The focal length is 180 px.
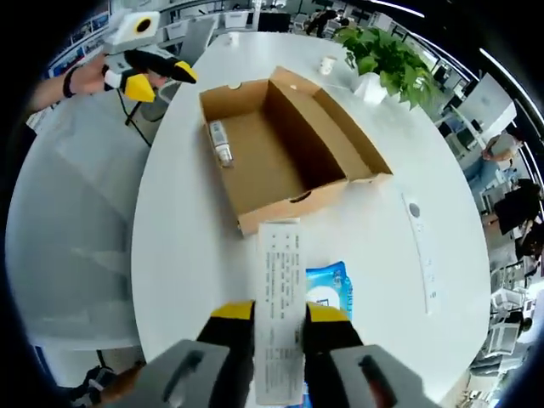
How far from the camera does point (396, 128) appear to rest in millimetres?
457

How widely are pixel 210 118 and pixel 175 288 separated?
348 millimetres

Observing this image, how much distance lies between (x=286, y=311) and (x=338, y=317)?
2.8 cm

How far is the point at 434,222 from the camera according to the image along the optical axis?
0.343 metres

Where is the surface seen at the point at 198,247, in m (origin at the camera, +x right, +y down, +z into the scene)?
(-0.125, 0.044, 0.253)

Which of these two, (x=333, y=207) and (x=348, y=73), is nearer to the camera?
(x=333, y=207)

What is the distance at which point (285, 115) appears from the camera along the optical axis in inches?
12.19

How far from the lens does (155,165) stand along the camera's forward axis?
0.958ft

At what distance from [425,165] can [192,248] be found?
0.664 m

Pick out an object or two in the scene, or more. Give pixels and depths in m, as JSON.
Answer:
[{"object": "box floor", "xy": [272, 161], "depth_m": 0.321}, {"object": "long white printed packet", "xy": [280, 280], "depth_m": 0.091}, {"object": "small white tube", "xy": [221, 143], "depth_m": 0.290}, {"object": "flat white strip", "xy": [422, 255], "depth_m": 0.303}, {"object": "blue wipes pack", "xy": [327, 289], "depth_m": 0.221}]

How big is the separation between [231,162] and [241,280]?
7.77 inches

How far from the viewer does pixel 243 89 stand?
300 mm

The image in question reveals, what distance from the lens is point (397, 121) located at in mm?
482

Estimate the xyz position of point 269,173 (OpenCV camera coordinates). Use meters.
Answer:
(-0.018, -0.080, 0.311)

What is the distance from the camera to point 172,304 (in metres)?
0.214

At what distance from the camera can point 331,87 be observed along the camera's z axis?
481 millimetres

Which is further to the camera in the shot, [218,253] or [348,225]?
[348,225]

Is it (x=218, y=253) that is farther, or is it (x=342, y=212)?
(x=342, y=212)
